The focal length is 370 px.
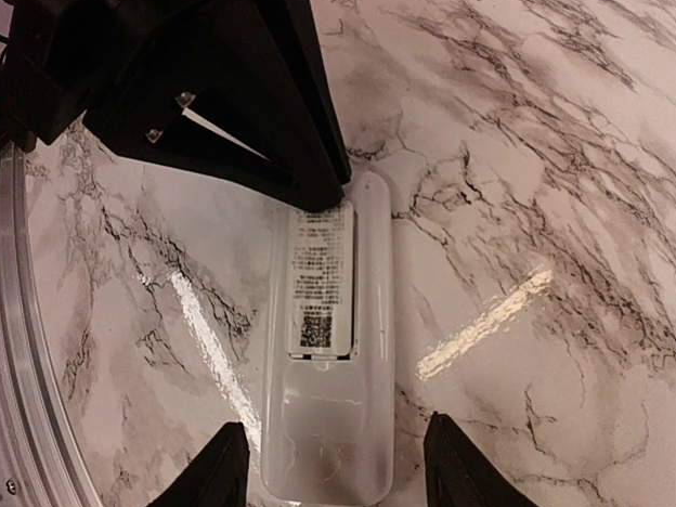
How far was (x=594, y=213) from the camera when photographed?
5.84 inches

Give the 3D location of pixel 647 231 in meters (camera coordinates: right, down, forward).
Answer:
(0.153, -0.010, 0.140)

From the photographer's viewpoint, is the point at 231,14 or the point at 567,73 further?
the point at 567,73

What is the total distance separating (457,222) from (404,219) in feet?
0.077

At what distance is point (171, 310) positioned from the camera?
0.540ft

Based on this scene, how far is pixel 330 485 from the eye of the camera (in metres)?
0.112

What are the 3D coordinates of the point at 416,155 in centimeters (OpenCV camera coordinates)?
(3.8, -4.7, 17.2)

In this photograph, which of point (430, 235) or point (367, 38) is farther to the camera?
point (367, 38)

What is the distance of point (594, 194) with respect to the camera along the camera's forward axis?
5.95 inches

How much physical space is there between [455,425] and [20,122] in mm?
140

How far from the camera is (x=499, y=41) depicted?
19.2cm

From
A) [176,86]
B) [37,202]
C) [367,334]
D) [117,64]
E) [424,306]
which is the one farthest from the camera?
[37,202]

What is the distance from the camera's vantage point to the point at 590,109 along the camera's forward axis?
0.167 meters

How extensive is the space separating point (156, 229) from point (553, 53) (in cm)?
25.6

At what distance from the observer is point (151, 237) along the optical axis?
0.180 metres

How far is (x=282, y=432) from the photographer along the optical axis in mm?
120

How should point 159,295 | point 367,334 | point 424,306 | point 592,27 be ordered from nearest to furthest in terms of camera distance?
point 367,334 < point 424,306 < point 159,295 < point 592,27

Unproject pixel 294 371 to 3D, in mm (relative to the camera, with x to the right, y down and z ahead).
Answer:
(-15, 41, 125)

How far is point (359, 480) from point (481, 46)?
0.232 metres

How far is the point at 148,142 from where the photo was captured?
0.102 m

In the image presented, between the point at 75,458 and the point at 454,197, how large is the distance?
0.775ft

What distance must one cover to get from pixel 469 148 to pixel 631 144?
3.90 inches

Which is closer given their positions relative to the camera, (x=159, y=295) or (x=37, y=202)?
(x=159, y=295)
